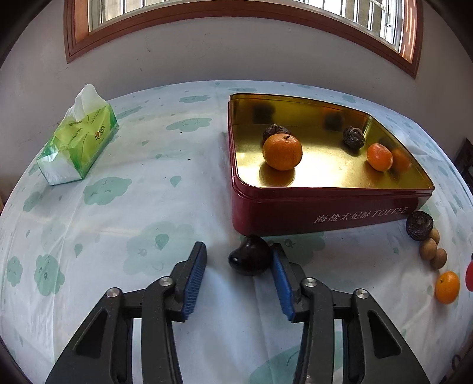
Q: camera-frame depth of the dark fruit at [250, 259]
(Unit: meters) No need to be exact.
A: Looks like 0.11 meters.
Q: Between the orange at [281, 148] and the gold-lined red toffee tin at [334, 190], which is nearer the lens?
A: The gold-lined red toffee tin is the nearer one.
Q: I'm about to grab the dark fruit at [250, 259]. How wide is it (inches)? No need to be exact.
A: 1 inch wide.
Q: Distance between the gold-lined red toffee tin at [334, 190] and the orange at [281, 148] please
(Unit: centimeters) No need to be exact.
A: Around 8 centimeters, point to point.
